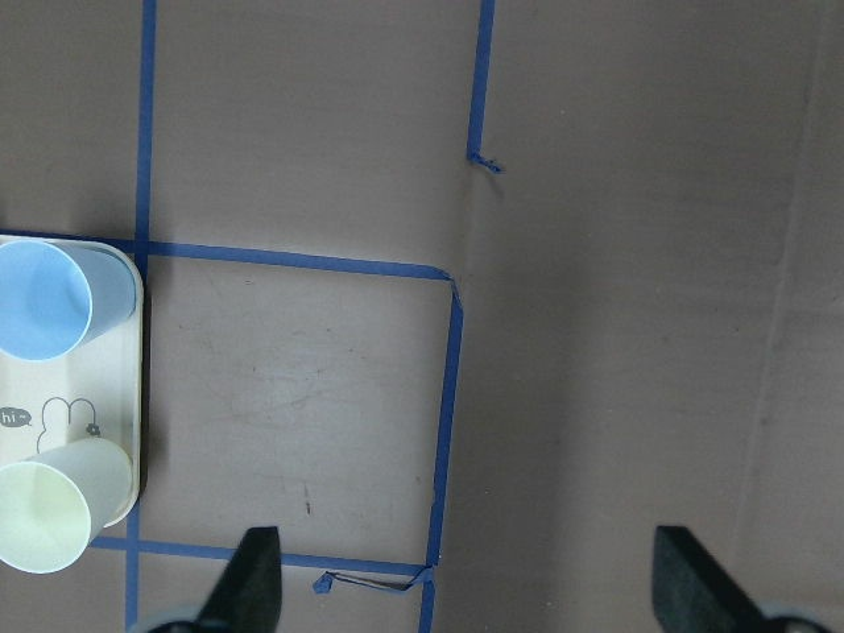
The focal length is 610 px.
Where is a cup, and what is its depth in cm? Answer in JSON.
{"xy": [40, 524], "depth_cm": 43.9}
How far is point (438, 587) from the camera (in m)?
0.491
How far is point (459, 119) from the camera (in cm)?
44.2
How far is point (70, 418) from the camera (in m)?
0.476
